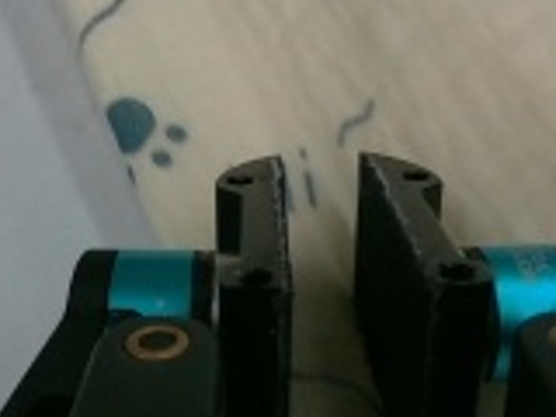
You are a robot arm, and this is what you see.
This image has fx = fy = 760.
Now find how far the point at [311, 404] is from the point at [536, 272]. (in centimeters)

3.4 cm.

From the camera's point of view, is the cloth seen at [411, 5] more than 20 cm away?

No.

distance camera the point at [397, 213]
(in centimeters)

8.6 cm.

